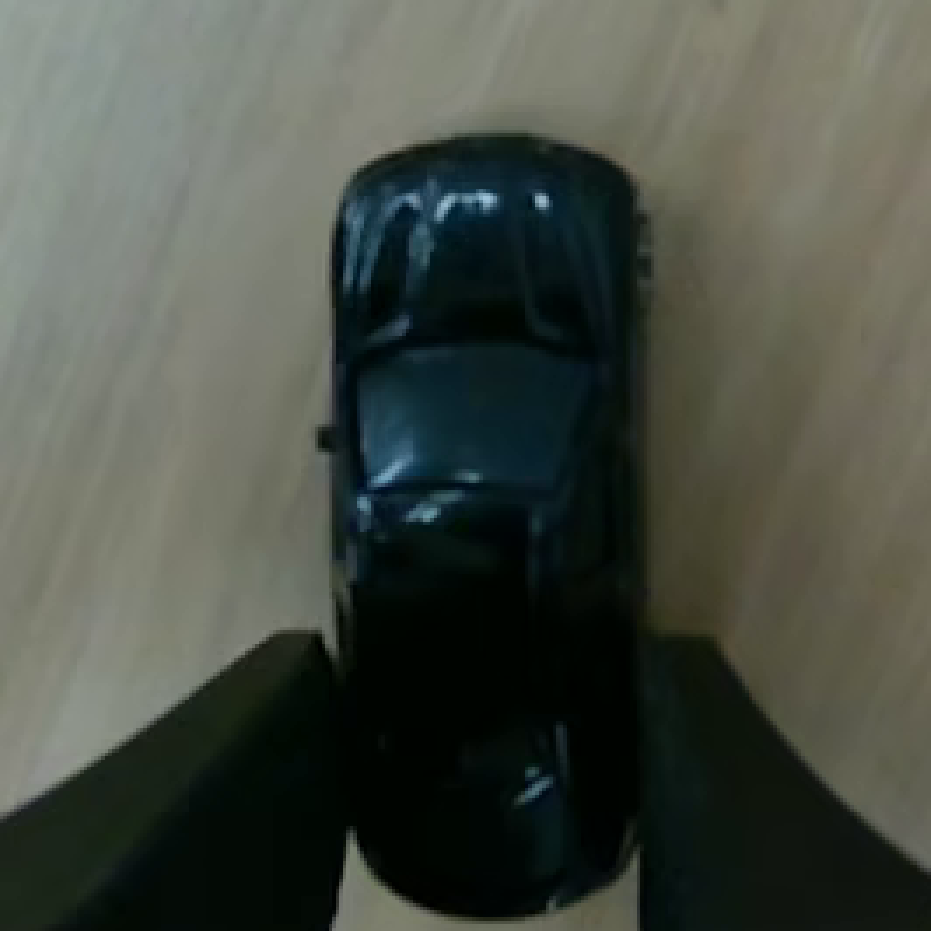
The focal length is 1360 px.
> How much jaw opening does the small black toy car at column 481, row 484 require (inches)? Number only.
1.0
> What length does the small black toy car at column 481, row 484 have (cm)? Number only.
6.7
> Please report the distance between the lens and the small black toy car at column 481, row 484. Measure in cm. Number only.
10.9
